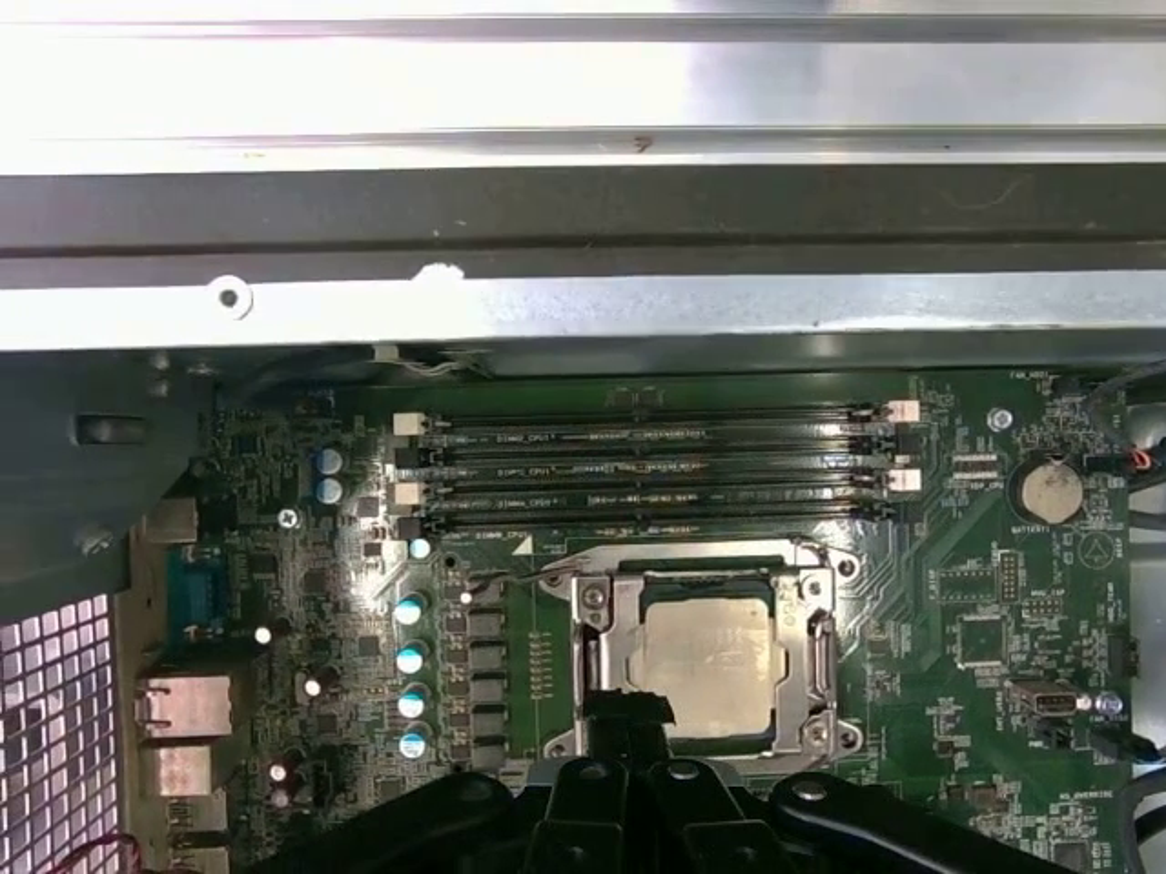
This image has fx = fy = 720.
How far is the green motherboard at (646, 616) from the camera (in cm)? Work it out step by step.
Actual size ≈ 29.8 cm
Edge pixels: (221, 612), (1127, 621)
Size in the image = √((1127 − 221)² + (621 − 612)²) = 906 px
Distance = focal length × actual size ÷ size in the image = 720 × 29.8 ÷ 906 = 23.7 cm
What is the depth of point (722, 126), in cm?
26.2
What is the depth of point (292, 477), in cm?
22.9
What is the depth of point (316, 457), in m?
0.22
